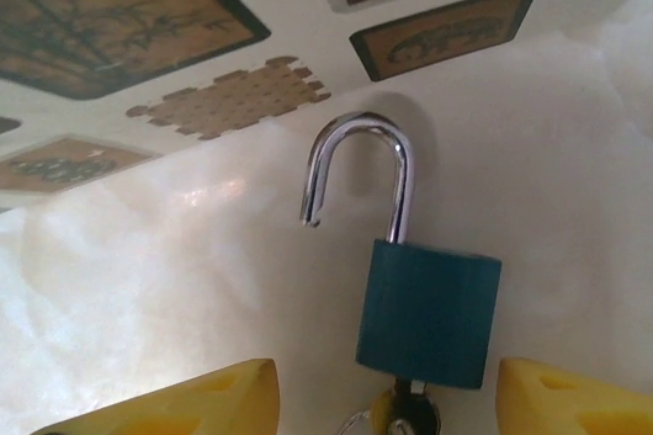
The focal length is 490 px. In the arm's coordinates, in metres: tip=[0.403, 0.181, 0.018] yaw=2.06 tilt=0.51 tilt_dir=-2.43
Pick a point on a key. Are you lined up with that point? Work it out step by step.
Key: at (407, 407)
Going straight down, the gripper lands at: (388, 382)
Offset right in the image ≈ 0.003 m
Offset up in the image ≈ -0.004 m
Image right, in the arm's axes = (cos(yaw), sin(yaw)) = (cos(2.06), sin(2.06)) = (-0.470, 0.883)
Image up, in the arm's axes = (-sin(yaw), cos(yaw)) = (-0.883, -0.470)
Move = offset right * image right + offset up * image up = 0.003 * (-0.470, 0.883) + (-0.004) * (-0.883, -0.470) = (0.002, 0.005) m
New position = tip + move = (0.403, 0.181) + (0.002, 0.005) = (0.405, 0.186) m
Length of the move = sqrt(0.002^2 + 0.005^2) = 0.005 m
Lined up (within 0.02 m)? 0.005 < 0.02, so yes
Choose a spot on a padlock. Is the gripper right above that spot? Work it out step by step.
Padlock: at (429, 313)
Going straight down, the gripper lands at: (388, 382)
Offset right in the image ≈ 0.009 m
Offset up in the image ≈ 0.015 m
Image right, in the arm's axes = (cos(yaw), sin(yaw)) = (cos(2.06), sin(2.06)) = (-0.470, 0.883)
Image up, in the arm's axes = (-sin(yaw), cos(yaw)) = (-0.883, -0.470)
Move = offset right * image right + offset up * image up = 0.009 * (-0.470, 0.883) + 0.015 * (-0.883, -0.470) = (-0.017, 0.001) m
New position = tip + move = (0.403, 0.181) + (-0.017, 0.001) = (0.386, 0.182) m
Length of the move = sqrt((-0.017)^2 + 0.001^2) = 0.017 m
Lined up (within 0.02 m)? 0.017 < 0.02, so yes
